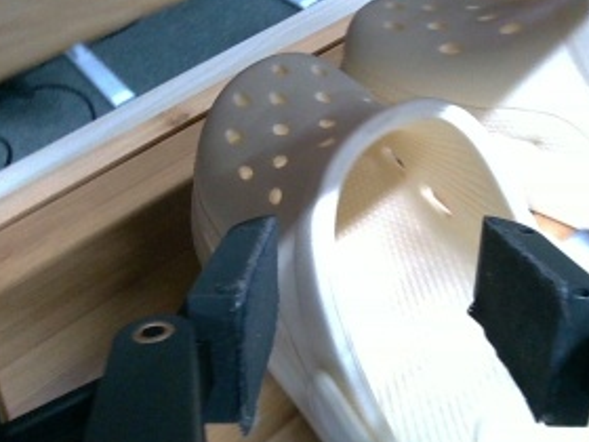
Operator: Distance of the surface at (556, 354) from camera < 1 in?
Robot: no
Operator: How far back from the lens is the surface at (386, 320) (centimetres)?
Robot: Around 19 cm.
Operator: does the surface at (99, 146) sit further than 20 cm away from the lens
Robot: yes
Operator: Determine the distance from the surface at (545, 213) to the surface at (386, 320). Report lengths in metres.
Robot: My estimate is 0.10 m.
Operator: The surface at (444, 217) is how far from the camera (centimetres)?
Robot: Around 19 cm.
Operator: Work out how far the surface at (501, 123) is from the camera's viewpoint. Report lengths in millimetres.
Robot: Roughly 199 mm.
